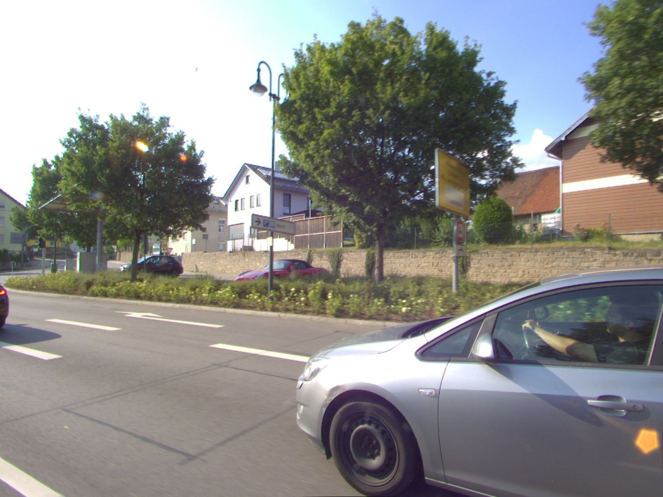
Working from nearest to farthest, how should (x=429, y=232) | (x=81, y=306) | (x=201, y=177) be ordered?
(x=81, y=306) < (x=201, y=177) < (x=429, y=232)

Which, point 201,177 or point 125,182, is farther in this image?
point 201,177

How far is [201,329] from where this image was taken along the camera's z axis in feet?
29.4

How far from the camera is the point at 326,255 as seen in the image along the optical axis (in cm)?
2893

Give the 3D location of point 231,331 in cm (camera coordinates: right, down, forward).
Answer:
(-211, 169, 869)

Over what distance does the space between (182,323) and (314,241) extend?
79.4 ft

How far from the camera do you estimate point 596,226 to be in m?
19.0

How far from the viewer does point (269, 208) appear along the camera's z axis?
4444 cm

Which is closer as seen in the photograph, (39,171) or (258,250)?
(39,171)

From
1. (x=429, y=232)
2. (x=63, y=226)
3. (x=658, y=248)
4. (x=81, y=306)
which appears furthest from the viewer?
(x=63, y=226)

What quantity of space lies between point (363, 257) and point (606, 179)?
44.6 feet

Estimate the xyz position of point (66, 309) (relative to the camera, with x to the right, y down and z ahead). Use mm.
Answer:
(-8147, 1797, 12853)

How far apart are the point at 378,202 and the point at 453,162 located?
7.11 feet

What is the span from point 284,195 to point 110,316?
116 feet

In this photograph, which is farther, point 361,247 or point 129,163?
point 361,247

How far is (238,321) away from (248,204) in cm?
3927

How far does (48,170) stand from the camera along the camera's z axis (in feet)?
80.1

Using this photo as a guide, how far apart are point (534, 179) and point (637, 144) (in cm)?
3520

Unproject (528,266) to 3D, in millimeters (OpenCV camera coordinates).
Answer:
(8813, 762, 17845)

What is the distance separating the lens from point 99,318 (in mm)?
10684

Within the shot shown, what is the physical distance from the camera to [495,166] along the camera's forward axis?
11316 mm

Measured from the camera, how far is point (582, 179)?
19552 mm

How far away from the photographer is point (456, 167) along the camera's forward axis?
34.5ft
